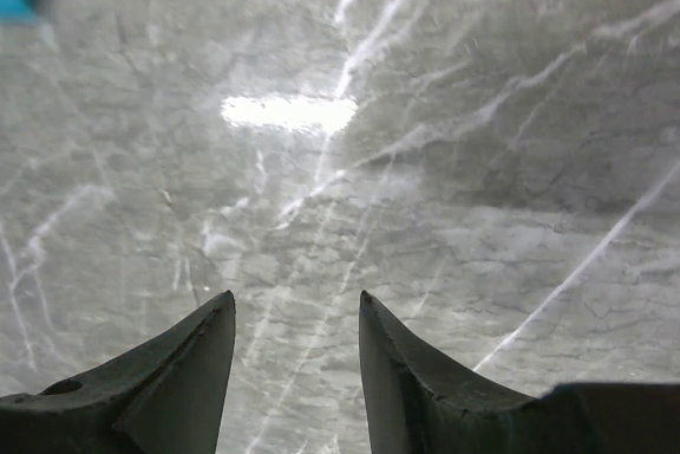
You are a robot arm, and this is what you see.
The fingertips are six centimetres off the work surface.
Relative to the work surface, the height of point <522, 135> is zero centimetres.
